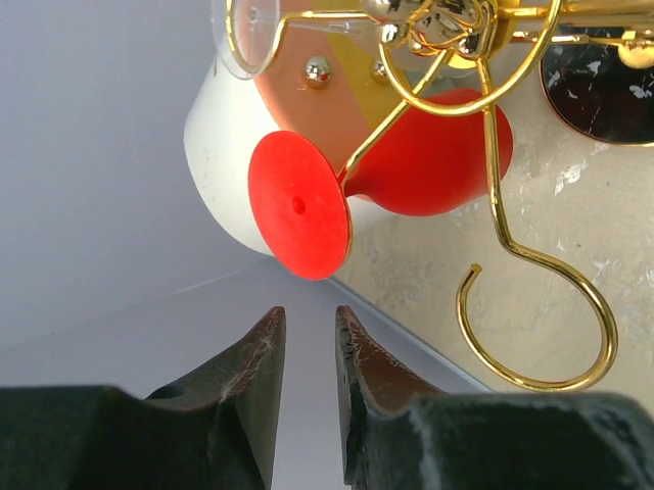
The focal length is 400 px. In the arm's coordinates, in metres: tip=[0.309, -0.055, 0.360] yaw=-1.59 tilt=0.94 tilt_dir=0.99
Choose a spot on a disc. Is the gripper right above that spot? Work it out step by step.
Disc: at (298, 203)
Going straight down, the gripper lands at: (605, 184)
Offset right in the picture: about -0.050 m
Offset up in the picture: about 0.025 m (measured in the arm's xy plane; from this camera angle, the point appears below the landing spot)
Picture right, in the arm's axes = (cos(yaw), sin(yaw)) = (cos(-1.59), sin(-1.59)) = (-0.019, -1.000)
Picture up, in the arm's axes = (-sin(yaw), cos(yaw)) = (1.000, -0.019)
Move = offset right * picture right + offset up * picture up = -0.050 * (-0.019, -1.000) + 0.025 * (1.000, -0.019) = (0.026, 0.050) m
Goal = tip + move = (0.309, -0.055) + (0.026, 0.050) = (0.335, -0.005) m
Length of the move = sqrt(0.026^2 + 0.050^2) = 0.056 m
Lined up (within 0.02 m)? 0.056 >= 0.02, so no
